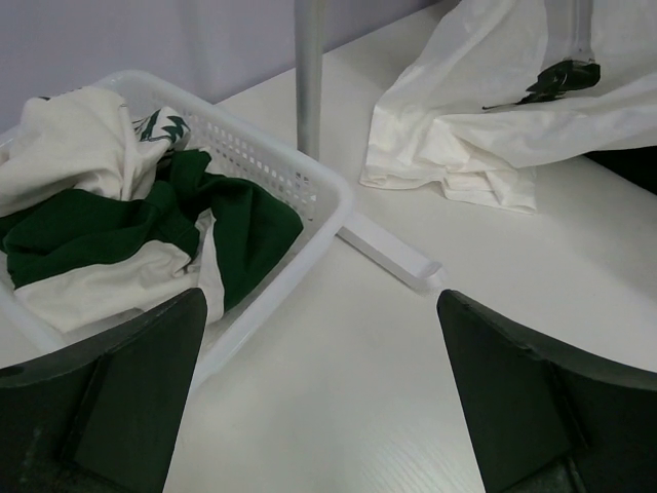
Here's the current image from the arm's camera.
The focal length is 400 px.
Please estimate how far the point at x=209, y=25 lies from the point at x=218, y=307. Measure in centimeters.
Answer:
approx. 38.6 centimeters
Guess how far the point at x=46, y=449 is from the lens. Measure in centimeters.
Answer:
approx. 6.5 centimeters
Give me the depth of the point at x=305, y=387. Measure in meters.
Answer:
approx. 0.368 meters
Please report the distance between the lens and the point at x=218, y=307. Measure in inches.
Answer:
approx. 13.6 inches
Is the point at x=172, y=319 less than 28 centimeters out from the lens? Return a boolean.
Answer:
true
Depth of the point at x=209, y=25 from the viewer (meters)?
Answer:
approx. 0.516 meters
